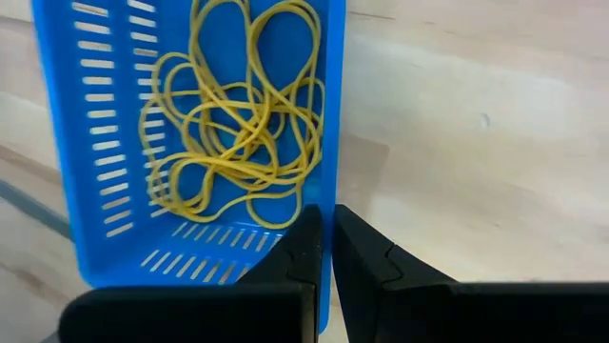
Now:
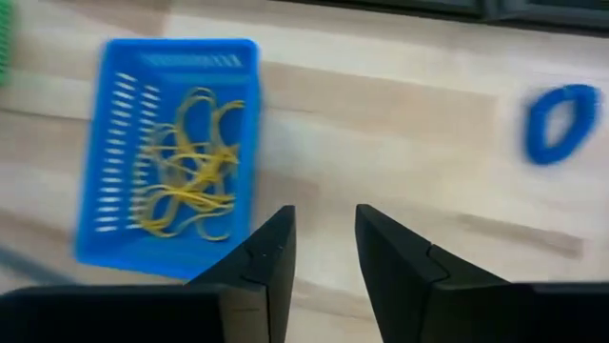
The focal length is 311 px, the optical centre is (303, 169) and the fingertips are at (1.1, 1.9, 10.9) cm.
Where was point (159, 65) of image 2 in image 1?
out of view
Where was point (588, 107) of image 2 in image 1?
out of view
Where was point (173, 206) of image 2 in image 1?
[209, 180]
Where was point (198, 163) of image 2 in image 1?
[235, 116]
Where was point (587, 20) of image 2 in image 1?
out of view
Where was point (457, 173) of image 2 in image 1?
out of view
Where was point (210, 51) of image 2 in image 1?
out of view
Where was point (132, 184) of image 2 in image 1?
[144, 156]
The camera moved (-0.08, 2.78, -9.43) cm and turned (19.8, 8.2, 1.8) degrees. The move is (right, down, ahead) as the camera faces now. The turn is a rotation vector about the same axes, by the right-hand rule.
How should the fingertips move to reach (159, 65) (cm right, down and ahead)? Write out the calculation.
Same point in image 1: out of view, so can't triangulate
Estimated depth: about 23.1 cm
Right of the camera = (x - centre x) * depth / focal length = (159 - 303) * 23.1 / 311 = -10.7 cm
Down from the camera = (y - centre y) * depth / focal length = (65 - 169) * 23.1 / 311 = -7.7 cm
Offset = (right, down, depth) - fingertips = (-10.7, -7.7, 23.1) - (1.1, 1.9, 10.9) = (-11.8, -9.6, 12.2) cm
Between the fingers? no
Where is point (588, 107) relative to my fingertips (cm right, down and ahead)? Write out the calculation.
Same point in image 1: out of view, so can't triangulate
Estimated depth: about 20.3 cm
Right of the camera: about 18.9 cm
Down from the camera: about -4.1 cm
Offset = (right, down, depth) - fingertips = (18.9, -4.1, 20.3) - (1.1, 1.9, 10.9) = (17.8, -6.0, 9.4) cm
Between the fingers? no
